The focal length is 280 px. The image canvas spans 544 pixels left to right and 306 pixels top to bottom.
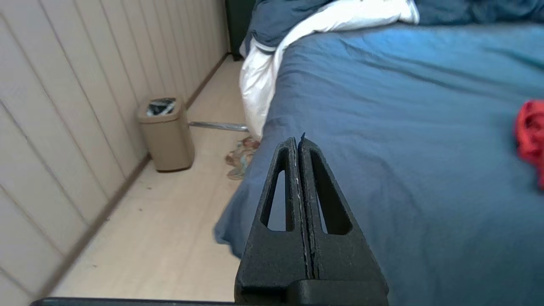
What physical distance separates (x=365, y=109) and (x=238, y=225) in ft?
0.945

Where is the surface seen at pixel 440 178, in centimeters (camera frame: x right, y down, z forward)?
(22.7, 2.7, 36.9)

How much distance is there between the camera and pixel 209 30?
163.5 centimetres

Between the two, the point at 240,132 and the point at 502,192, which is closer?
the point at 502,192

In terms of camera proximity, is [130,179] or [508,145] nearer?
[508,145]

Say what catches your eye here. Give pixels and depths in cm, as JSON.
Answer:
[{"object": "shirt", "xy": [531, 131], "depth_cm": 39.3}]

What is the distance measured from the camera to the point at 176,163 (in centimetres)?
105.5

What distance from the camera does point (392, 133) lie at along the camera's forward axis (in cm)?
42.7

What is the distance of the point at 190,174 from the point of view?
104.8 centimetres

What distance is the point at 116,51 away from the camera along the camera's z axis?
0.917 m

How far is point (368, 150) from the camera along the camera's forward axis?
15.55 inches

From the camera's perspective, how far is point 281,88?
587mm

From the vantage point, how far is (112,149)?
92.1 cm

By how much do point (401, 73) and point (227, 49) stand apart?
156.4cm

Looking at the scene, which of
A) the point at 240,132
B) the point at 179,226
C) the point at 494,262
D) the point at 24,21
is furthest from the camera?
the point at 240,132

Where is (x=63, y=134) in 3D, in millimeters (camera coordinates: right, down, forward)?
(-559, -66, 742)

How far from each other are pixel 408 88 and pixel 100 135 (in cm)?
87.0

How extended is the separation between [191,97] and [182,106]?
474mm
